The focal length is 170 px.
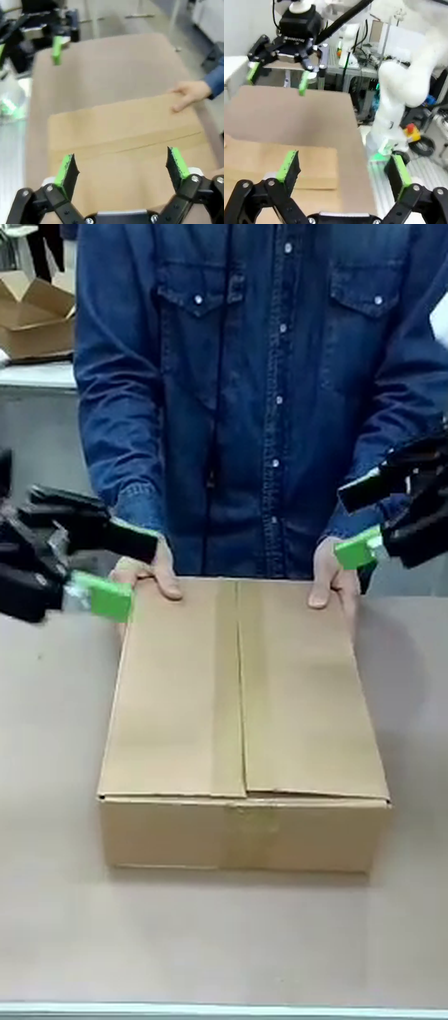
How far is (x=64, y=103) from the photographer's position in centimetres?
53.4

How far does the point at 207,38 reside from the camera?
2112mm

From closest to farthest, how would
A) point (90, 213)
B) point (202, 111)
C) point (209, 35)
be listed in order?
point (90, 213), point (202, 111), point (209, 35)

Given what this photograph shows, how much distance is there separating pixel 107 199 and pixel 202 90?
1.100ft

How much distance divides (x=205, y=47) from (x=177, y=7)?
83.8 cm

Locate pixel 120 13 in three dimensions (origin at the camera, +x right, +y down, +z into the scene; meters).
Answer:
(0.126, -1.586, 2.436)

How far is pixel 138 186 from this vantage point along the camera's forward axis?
0.964 ft

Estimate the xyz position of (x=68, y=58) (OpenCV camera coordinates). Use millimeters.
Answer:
(-180, -216, 658)

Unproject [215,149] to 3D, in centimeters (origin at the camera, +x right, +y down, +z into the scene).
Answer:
(30.4, 11.0, 43.2)

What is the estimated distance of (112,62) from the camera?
63.5 centimetres

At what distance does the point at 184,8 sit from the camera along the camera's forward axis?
8.793 feet

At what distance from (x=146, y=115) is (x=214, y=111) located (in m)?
1.411

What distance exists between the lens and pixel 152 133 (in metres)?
0.354

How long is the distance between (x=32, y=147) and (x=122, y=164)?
0.936 feet

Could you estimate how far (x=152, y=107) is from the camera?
1.276 feet

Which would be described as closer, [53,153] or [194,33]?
[53,153]

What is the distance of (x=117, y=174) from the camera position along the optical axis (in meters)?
0.309

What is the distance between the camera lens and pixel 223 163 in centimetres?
40.8

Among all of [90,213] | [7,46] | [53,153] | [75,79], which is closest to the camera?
[7,46]

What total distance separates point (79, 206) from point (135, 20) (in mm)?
2598

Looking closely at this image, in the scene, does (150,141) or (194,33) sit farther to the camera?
(194,33)

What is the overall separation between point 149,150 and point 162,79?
0.332 meters

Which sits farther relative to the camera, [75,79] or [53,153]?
[75,79]
